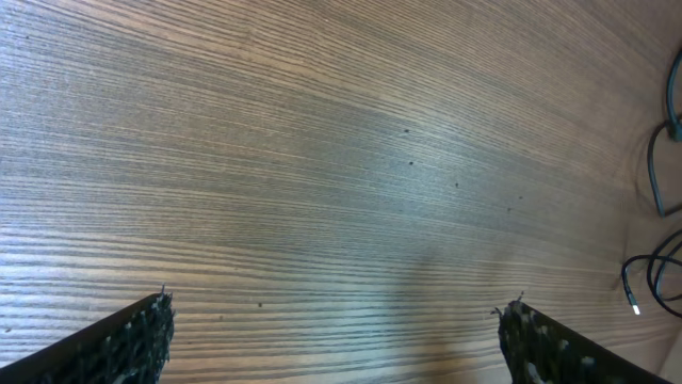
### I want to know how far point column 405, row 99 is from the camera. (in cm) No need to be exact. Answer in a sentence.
Point column 405, row 99 appears at a camera distance of 28 cm.

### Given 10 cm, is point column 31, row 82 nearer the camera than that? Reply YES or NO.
NO

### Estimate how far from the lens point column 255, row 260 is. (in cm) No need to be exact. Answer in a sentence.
By my estimate, point column 255, row 260 is 26 cm from the camera.

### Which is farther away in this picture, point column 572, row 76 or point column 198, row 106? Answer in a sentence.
Comparing how far point column 572, row 76 and point column 198, row 106 are from the camera, the farther is point column 572, row 76.

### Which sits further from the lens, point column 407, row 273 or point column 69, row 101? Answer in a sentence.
Of point column 69, row 101 and point column 407, row 273, the one with the larger depth is point column 407, row 273.

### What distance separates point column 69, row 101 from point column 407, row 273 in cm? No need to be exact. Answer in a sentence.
Measured in 3D, the distance from point column 69, row 101 to point column 407, row 273 is 29 cm.

